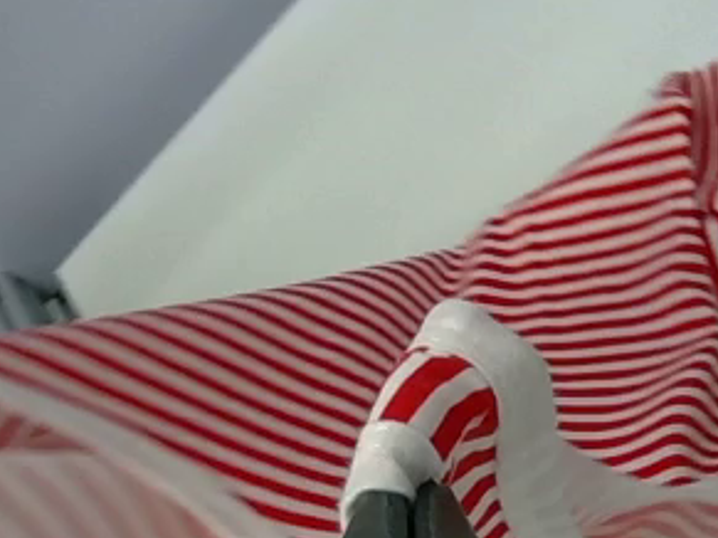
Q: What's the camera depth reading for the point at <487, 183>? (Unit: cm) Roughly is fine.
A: 52 centimetres or so.
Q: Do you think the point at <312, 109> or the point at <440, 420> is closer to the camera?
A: That would be the point at <440, 420>.
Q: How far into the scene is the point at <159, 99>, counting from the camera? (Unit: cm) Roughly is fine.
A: Around 73 centimetres.
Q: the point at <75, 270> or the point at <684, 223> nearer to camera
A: The point at <684, 223>.
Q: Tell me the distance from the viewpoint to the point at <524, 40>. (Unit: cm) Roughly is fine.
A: 56 centimetres from the camera.
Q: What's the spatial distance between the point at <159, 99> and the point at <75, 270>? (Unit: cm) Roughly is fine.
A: Just about 14 centimetres.
